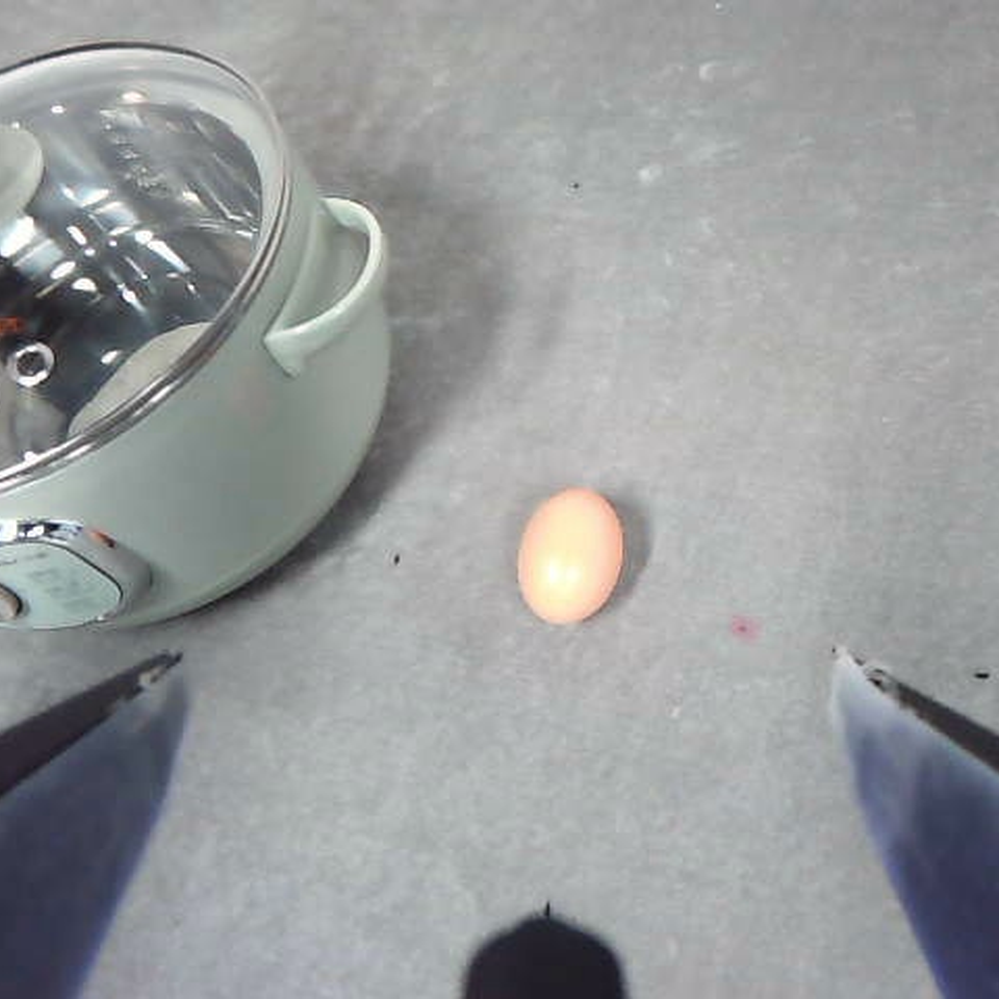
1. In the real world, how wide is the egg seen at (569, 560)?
1.7 inches
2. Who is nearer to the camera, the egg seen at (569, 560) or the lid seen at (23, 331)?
the egg
